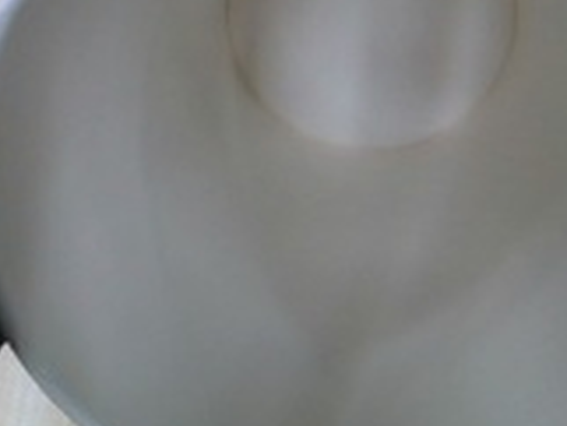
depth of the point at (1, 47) 7.2 cm
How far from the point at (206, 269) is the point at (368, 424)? 2.9 cm
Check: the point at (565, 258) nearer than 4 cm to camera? no
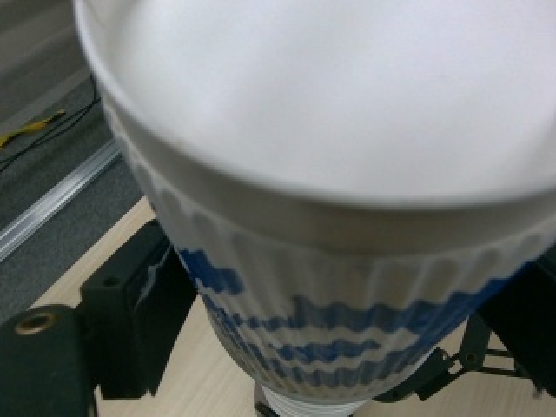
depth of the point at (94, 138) 147.4 cm
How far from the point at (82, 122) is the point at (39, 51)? 31.9 cm
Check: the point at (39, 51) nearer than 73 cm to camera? no
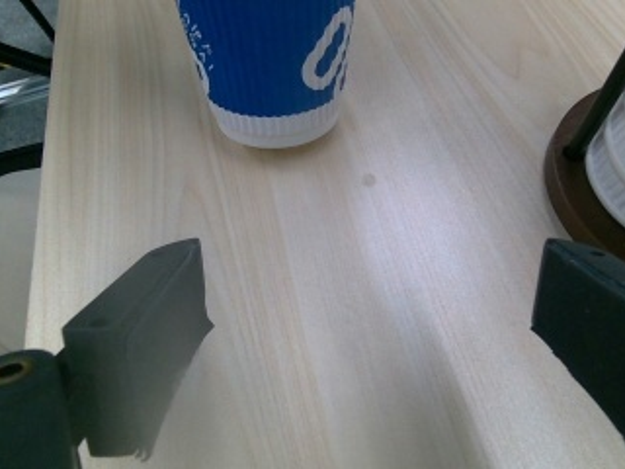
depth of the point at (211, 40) 14.8 cm
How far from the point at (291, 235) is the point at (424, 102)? 9.3 cm
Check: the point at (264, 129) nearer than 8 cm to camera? no
